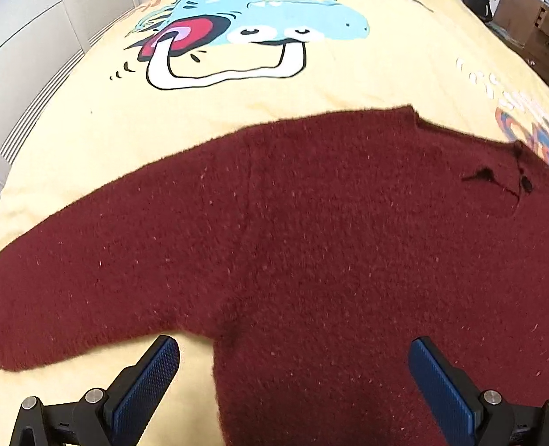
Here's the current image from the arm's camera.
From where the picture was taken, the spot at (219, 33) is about 45 cm away.
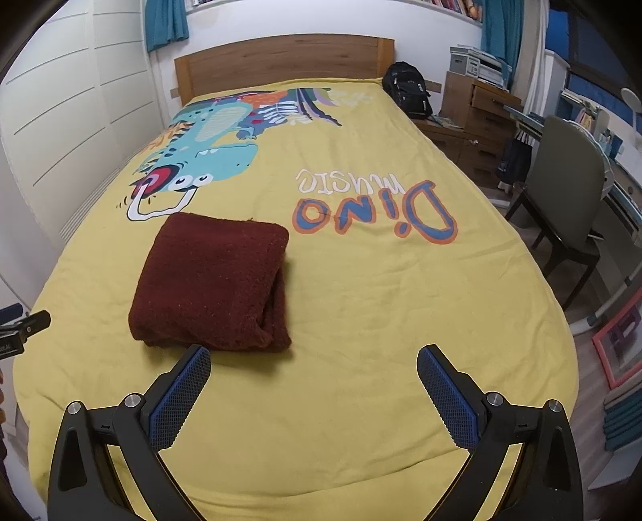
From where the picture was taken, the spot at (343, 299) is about 38 cm away.
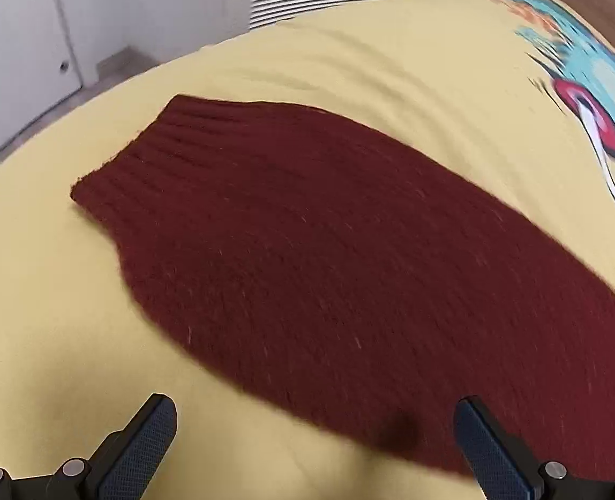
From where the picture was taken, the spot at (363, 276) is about 17 cm away.
